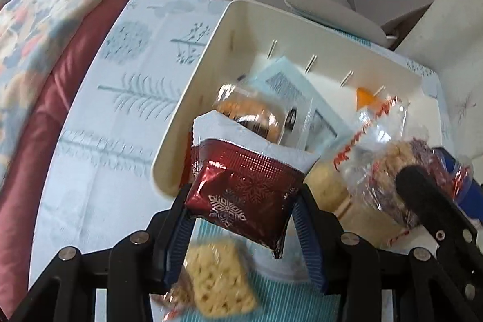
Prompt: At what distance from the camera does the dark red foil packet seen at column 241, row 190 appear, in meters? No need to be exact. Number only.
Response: 0.10

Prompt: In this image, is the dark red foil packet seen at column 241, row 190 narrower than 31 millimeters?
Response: No

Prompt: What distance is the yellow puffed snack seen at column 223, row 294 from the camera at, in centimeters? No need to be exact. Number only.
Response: 22

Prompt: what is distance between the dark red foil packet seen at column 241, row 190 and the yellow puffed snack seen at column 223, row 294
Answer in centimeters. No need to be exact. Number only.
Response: 19

